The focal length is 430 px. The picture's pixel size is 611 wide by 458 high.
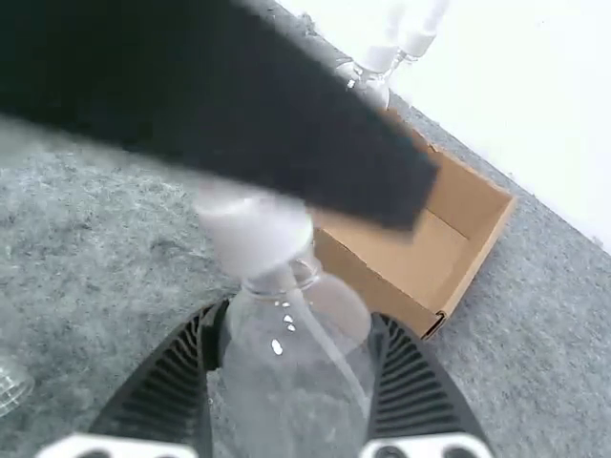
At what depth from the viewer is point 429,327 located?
22.1 cm

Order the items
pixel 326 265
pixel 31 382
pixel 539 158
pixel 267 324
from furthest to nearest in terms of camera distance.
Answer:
pixel 539 158
pixel 326 265
pixel 31 382
pixel 267 324

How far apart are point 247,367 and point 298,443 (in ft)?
0.085

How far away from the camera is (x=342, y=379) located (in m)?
0.111

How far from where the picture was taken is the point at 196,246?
257 millimetres

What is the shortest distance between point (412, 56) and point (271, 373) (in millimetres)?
240

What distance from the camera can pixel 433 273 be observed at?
315 mm

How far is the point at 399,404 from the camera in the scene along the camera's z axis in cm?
9.2

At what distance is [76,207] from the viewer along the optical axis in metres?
0.246

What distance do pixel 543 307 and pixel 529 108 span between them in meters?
0.201

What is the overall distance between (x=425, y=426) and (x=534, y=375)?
0.243 m

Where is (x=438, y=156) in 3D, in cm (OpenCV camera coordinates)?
(9.6, -5.8, 33.6)

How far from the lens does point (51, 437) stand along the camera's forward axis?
0.560 feet

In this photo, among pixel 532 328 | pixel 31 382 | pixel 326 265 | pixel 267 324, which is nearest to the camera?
pixel 267 324

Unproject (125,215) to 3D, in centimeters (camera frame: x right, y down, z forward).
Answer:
(-11.1, -0.9, 25.4)

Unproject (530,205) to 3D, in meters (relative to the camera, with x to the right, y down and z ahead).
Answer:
(0.215, -0.024, 0.432)

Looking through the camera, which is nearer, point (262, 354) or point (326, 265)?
point (262, 354)

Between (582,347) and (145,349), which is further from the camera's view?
(582,347)

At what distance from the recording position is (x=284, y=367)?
0.111 meters

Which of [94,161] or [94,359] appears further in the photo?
[94,161]

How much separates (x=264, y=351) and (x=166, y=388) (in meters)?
0.025

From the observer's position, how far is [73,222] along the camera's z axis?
23.9 centimetres

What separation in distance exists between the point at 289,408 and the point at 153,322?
5.00 inches
